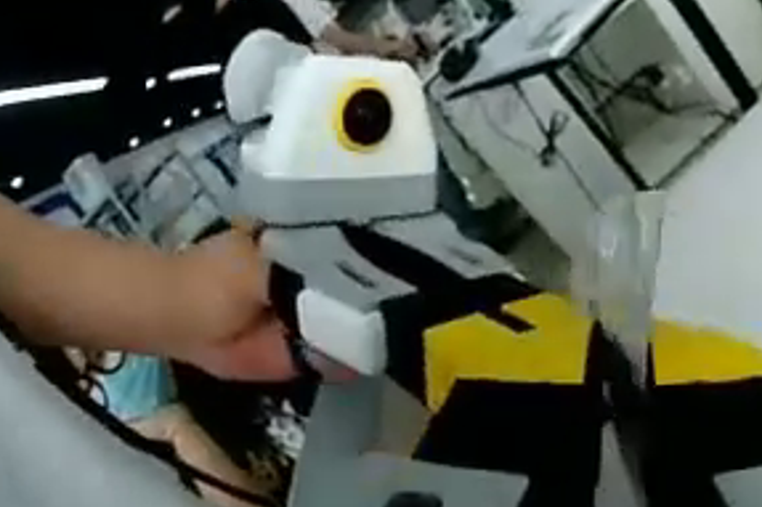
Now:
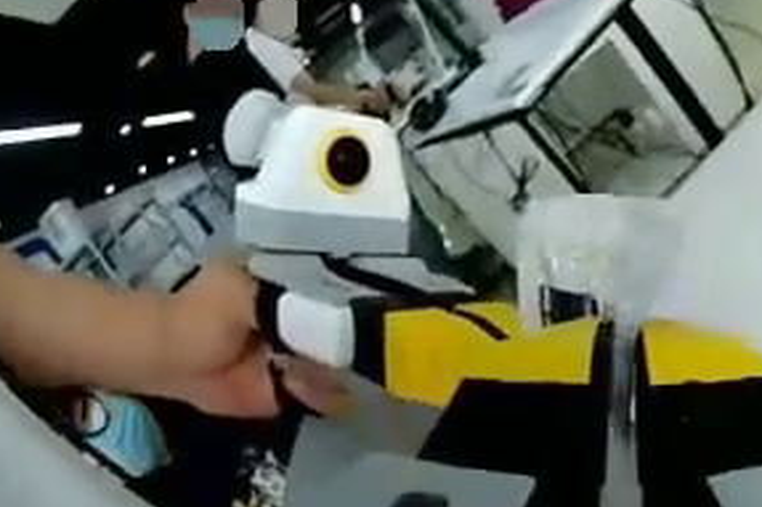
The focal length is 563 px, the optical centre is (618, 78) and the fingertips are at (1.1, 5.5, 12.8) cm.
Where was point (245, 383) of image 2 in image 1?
[258, 352]
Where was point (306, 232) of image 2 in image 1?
[320, 200]
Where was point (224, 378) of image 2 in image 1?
[235, 346]
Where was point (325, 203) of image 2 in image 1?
[340, 166]
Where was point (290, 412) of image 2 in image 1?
[308, 377]
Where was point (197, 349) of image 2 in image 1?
[207, 317]
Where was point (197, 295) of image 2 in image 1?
[207, 266]
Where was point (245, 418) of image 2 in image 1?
[260, 381]
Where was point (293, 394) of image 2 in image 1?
[310, 364]
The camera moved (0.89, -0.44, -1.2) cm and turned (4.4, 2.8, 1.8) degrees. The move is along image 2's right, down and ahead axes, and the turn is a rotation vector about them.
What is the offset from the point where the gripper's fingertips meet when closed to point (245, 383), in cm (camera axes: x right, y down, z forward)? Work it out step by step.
In image 1: (258, 352)
Lens distortion: too large to triangulate
Depth by eye ≈ 19.9 cm
Right of the camera ≈ -18.2 cm
Down from the camera ≈ 14.9 cm
Offset = (right, down, depth) - fingertips = (-18.2, 14.9, 19.9) - (1.1, 5.5, 12.8) = (-19.3, 9.4, 7.1) cm
Between the fingers? no
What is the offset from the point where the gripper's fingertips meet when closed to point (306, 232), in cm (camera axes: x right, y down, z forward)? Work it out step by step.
In image 1: (320, 200)
Lens distortion: too large to triangulate
Depth by eye ≈ 20.7 cm
Right of the camera ≈ -13.3 cm
Down from the camera ≈ 6.6 cm
Offset = (right, down, depth) - fingertips = (-13.3, 6.6, 20.7) - (1.1, 5.5, 12.8) = (-14.4, 1.1, 7.9) cm
Between the fingers? no
